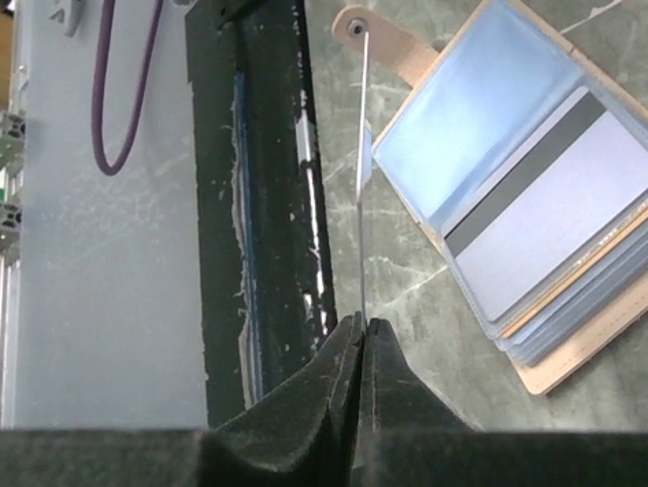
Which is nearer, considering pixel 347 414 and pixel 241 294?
pixel 347 414

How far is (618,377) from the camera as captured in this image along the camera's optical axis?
20.9cm

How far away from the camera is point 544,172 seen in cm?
22.7

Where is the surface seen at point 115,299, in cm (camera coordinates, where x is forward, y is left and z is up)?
(52.2, 17.4, -4.8)

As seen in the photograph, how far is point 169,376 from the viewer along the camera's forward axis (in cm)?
43.8

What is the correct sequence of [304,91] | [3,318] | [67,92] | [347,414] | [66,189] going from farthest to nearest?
[3,318] > [67,92] > [66,189] > [304,91] > [347,414]

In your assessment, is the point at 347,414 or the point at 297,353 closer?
the point at 347,414

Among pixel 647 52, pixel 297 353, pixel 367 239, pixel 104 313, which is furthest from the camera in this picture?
pixel 104 313

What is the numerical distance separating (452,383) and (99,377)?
364 mm

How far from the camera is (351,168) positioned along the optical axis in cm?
33.3

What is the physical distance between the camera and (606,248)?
202mm

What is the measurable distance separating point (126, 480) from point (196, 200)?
42.3 centimetres

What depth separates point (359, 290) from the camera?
0.315 metres

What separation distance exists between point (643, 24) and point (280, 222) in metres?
0.227

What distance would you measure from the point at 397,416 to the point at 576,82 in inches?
7.46

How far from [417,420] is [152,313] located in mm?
416

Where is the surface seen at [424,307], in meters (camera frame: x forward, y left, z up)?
(0.281, -0.048, -0.031)

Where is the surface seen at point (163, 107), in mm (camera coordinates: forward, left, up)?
(509, 131, 111)

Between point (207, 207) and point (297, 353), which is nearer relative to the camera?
point (297, 353)

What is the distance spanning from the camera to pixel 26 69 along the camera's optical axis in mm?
820

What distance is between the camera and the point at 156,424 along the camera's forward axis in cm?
44.2

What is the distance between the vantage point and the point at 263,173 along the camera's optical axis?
1.295 feet

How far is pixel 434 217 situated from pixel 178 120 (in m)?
0.287
